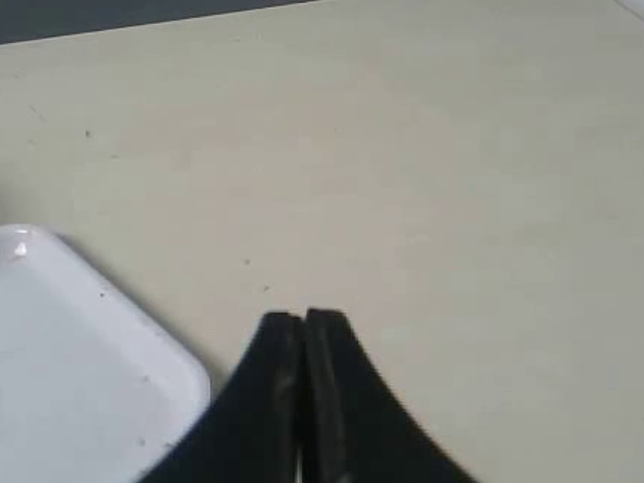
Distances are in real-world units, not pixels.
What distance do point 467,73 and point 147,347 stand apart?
12.49 inches

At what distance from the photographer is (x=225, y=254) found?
406 millimetres

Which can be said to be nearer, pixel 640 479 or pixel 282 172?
pixel 640 479

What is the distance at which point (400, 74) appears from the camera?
1.773ft

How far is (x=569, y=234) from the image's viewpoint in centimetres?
39.8

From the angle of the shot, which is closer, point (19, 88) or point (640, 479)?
point (640, 479)

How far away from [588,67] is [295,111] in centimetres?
21.7

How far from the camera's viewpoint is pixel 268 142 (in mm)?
486

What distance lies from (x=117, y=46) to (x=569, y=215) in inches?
15.93

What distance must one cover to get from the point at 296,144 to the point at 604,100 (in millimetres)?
211

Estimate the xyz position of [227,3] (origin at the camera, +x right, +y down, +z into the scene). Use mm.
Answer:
(-106, -266, 797)

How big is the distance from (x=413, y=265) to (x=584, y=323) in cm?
8.7

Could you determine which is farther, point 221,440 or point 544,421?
point 544,421

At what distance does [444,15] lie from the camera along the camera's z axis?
61.3 cm

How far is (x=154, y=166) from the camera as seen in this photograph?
47.5 cm

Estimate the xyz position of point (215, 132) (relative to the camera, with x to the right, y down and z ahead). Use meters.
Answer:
(-0.074, -0.075, 0.500)

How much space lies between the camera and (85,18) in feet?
2.46

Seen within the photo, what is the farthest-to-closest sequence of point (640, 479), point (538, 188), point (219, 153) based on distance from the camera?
point (219, 153), point (538, 188), point (640, 479)

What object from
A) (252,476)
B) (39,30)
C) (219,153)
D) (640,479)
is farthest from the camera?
(39,30)

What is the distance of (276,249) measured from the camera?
0.41m

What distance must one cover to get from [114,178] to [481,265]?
9.38 inches

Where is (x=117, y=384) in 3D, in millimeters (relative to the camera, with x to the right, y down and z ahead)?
(-93, 64, 339)

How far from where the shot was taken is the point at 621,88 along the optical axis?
503 millimetres
